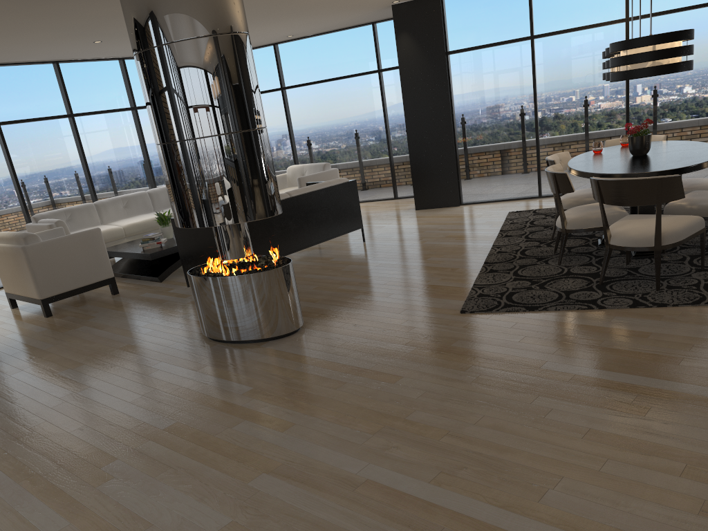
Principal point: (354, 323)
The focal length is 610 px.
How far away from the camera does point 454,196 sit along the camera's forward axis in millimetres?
8696

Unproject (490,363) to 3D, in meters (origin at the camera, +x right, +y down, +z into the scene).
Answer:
(0.80, 0.23, 3.58)

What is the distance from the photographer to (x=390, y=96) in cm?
976

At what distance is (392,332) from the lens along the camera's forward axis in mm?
4315

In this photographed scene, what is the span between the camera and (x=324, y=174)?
29.1 ft

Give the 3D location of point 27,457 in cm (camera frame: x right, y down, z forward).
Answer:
(-179, 73, 334)

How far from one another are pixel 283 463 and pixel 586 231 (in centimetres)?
336

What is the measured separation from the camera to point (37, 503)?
113 inches

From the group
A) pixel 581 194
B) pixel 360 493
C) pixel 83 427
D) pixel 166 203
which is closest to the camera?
pixel 360 493

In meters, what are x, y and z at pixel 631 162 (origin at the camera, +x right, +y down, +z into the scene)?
(2.26, -1.31, 4.97)

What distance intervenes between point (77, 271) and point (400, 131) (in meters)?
5.69

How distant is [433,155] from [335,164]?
239cm

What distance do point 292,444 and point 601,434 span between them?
4.74 feet

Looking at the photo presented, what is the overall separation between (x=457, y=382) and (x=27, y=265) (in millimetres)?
4726

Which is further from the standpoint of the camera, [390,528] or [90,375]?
[90,375]

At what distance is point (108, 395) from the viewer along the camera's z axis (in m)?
4.00

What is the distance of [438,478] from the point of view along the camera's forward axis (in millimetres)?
2579

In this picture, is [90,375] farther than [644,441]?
Yes

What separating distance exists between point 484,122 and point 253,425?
6445 millimetres

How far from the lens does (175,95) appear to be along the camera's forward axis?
13.1 ft

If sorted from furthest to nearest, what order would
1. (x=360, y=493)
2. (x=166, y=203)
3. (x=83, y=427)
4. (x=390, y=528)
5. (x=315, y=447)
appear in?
(x=166, y=203) → (x=83, y=427) → (x=315, y=447) → (x=360, y=493) → (x=390, y=528)

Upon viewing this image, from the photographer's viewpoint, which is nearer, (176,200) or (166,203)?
(176,200)

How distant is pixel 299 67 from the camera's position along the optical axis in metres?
10.1
